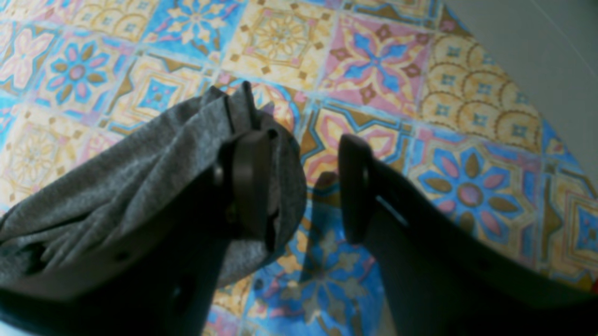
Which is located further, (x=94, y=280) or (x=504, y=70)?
(x=504, y=70)

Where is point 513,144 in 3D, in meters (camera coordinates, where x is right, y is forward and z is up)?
(0.163, 0.193, 0.018)

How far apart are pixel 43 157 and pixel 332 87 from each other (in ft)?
0.841

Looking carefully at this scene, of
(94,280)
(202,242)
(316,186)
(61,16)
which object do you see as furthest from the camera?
(61,16)

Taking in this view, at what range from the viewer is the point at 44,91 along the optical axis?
236 mm

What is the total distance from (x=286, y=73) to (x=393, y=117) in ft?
0.321

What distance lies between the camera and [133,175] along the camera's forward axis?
17.8 cm

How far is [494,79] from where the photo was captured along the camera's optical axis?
20.9 centimetres

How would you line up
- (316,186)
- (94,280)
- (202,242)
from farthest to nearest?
(316,186) > (202,242) > (94,280)

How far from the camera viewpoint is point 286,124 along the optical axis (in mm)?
210

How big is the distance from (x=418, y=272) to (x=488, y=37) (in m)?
0.247

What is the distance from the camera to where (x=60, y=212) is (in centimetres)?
17.3

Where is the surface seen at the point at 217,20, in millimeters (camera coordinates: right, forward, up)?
(-77, 245, 142)

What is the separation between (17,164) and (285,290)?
255 millimetres

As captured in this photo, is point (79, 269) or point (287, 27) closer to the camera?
point (79, 269)

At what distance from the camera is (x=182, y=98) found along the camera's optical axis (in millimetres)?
225

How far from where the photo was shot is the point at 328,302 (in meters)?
0.172

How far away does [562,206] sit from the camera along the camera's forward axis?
0.180 meters

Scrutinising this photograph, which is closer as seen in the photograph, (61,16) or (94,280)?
(94,280)

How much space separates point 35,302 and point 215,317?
159 millimetres

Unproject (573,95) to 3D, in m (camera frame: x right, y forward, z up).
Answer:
(0.219, 0.201, 0.058)

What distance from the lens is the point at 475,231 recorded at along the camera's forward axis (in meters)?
0.179

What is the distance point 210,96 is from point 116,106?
3.84 inches
